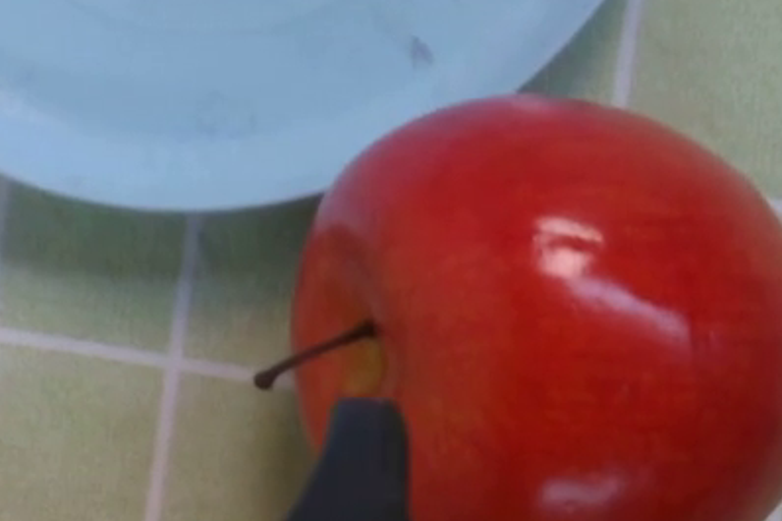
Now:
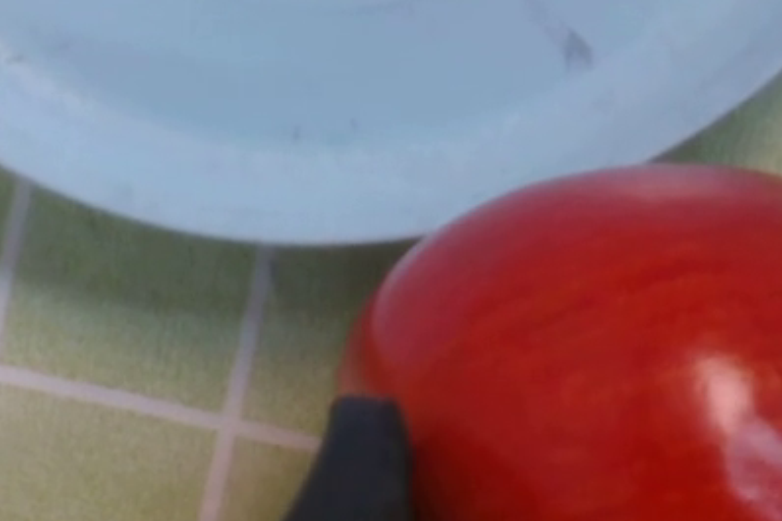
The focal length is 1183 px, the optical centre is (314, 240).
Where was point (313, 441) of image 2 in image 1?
[241, 371]
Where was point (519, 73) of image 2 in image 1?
[377, 72]
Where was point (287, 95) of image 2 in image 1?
[201, 101]
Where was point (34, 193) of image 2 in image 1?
[11, 191]
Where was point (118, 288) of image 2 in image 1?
[82, 260]
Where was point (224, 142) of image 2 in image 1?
[154, 141]
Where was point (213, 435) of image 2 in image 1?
[162, 372]
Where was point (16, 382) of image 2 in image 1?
[8, 340]
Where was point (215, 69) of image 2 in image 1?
[144, 85]
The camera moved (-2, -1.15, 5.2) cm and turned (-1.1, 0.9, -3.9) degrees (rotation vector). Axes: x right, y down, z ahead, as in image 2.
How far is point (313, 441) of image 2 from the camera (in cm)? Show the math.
Same point in image 1: (241, 371)
Lens distortion: small
Without the rotation = (241, 371) rotated by (1.1, -0.9, 3.9) degrees = (215, 342)
Parallax in y = 342 − 441 = -99 px
Pixels from centre = 342 − 240 = 102 px
Depth = (focal length × move down − pixels from centre × move ahead) / parallax = (1183 × (-1.15) − 102 × 5.2) / (-99) = (-1360.45 − 530.4) / (-99) = -1890.85 / (-99) = 19.1 cm
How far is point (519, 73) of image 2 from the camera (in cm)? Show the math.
Same point in image 1: (377, 72)
Lens distortion: small
Without the rotation = (377, 72) rotated by (1.1, -0.9, 3.9) degrees = (371, 53)
Parallax in x = 371 − 519 = -148 px
Pixels from centre = 371 − 314 = 57 px
Depth = (focal length × move right − pixels from centre × move ahead) / parallax = (1183 × (-2) − 57 × 5.2) / (-148) = (-2366 − 296.4) / (-148) = -2662.4 / (-148) = 18.0 cm
